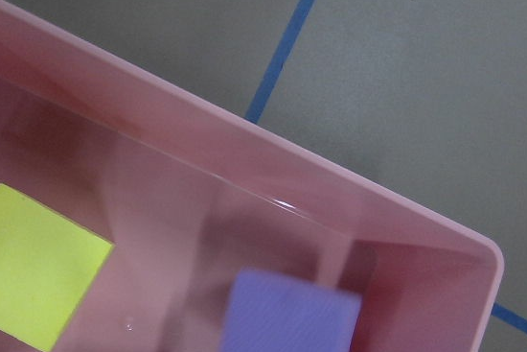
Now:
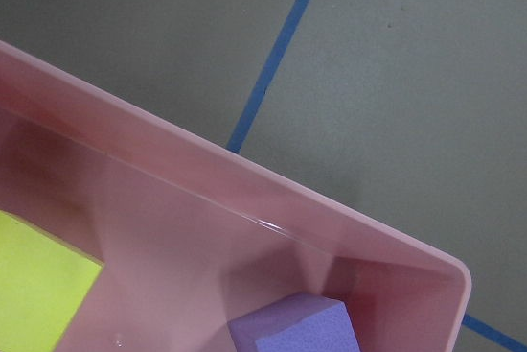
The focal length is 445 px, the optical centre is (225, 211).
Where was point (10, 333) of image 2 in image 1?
[16, 313]
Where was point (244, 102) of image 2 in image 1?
[260, 77]
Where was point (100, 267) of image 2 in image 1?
[110, 246]
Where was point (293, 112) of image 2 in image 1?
[311, 88]
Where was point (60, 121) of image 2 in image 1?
[69, 94]
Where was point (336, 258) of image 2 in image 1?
[354, 241]
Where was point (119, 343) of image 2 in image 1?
[129, 327]
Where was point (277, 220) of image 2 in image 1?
[292, 198]
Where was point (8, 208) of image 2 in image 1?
[14, 183]
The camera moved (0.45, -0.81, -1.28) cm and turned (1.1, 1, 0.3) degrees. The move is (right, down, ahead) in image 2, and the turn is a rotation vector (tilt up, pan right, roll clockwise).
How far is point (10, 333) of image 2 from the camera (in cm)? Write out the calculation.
In image 1: (16, 313)
Lens distortion: small
With the camera's turn undone = (16, 313) rotated by (-1.1, -1, -0.3) degrees = (6, 324)
Shift in y = 324 - 333 = -9 px, too small to triangulate
Depth by eye ≈ 22.7 cm
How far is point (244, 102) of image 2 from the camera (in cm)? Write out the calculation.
In image 1: (260, 77)
Lens distortion: small
With the camera's turn undone = (260, 77) rotated by (-1.1, -1, -0.3) degrees = (251, 86)
Shift in y = 86 - 102 = -16 px
Pixels from centre = 86 - 211 = -125 px
Depth = (focal length × move down - pixels from centre × move ahead) / shift = (445 × (-0.81) - (-125) × (-1.28)) / (-16) = (-360.45 - 160) / (-16) = -520.45 / (-16) = 32.5 cm
